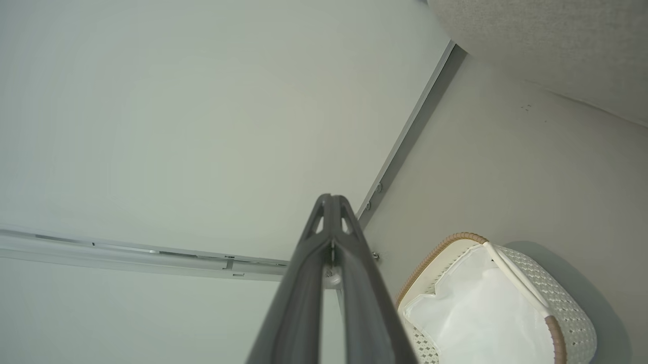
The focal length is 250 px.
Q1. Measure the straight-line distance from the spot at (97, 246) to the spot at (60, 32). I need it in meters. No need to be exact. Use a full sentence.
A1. Measured point to point, the spot at (97, 246) and the spot at (60, 32) are 0.60 m apart.

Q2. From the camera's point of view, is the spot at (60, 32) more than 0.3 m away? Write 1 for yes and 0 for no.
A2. 1

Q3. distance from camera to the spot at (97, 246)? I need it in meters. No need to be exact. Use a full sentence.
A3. The estimated depth of the spot at (97, 246) from the camera is 0.75 m.

